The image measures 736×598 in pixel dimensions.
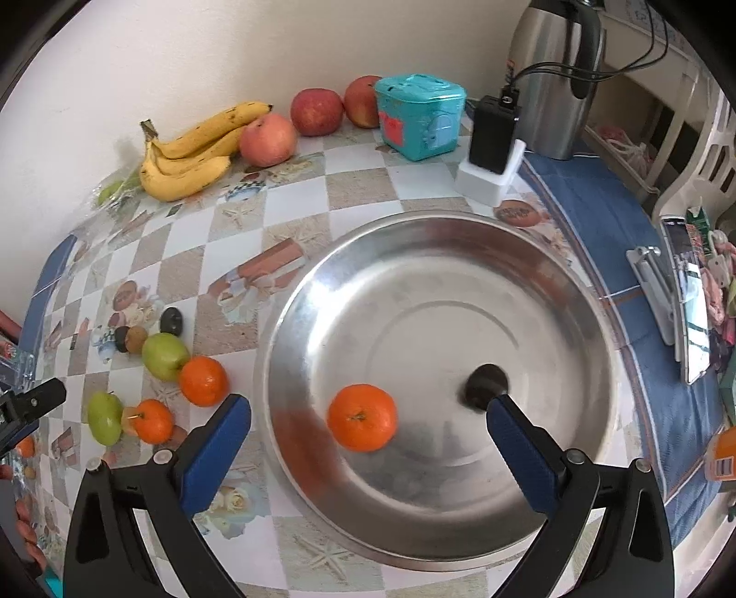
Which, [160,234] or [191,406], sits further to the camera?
[160,234]

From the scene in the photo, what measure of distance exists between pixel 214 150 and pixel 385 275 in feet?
1.00

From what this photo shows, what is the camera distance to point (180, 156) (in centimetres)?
30.0

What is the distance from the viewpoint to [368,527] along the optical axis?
12.4cm

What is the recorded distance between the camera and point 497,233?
189 mm

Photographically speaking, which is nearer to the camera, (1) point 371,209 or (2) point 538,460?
(2) point 538,460

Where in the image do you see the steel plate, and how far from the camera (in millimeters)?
(575, 322), 162 millimeters

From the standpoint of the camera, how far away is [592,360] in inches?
5.80

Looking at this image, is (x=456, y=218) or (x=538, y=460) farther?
(x=456, y=218)

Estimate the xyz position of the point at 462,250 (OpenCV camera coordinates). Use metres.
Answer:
(0.074, -0.050, 0.204)

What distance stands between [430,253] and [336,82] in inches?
13.60

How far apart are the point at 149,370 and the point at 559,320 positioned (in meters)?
0.32

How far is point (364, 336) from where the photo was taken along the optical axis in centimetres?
19.5

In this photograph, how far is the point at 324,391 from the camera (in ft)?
0.59

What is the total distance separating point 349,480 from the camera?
0.496 feet

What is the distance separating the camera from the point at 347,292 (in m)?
0.20

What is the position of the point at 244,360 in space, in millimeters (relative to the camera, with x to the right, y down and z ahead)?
(-92, 33, 197)

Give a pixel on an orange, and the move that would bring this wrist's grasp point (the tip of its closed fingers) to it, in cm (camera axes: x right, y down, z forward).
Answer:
(362, 416), offset (-0.3, 1.6, 1.2)

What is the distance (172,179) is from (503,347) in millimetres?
428
